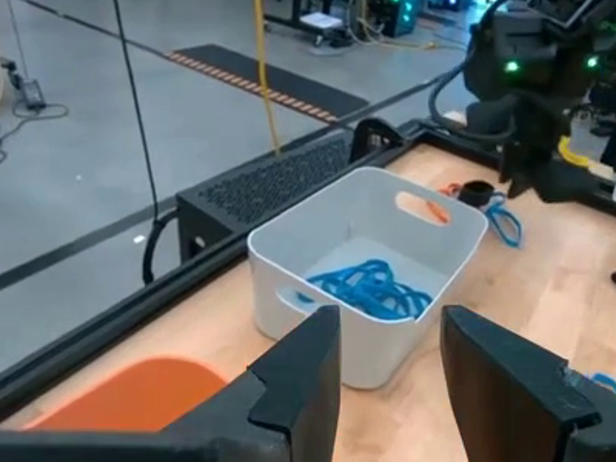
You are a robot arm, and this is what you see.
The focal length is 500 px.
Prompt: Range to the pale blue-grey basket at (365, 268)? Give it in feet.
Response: Estimated at 1.6 feet.

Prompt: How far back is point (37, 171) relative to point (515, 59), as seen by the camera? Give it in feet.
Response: About 5.9 feet.

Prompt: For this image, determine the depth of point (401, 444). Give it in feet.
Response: Roughly 1.1 feet from the viewpoint.

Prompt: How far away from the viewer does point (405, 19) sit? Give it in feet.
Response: Around 15.6 feet.

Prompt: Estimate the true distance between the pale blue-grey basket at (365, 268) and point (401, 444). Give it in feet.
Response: ~0.6 feet

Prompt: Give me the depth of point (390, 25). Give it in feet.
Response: 15.5 feet.

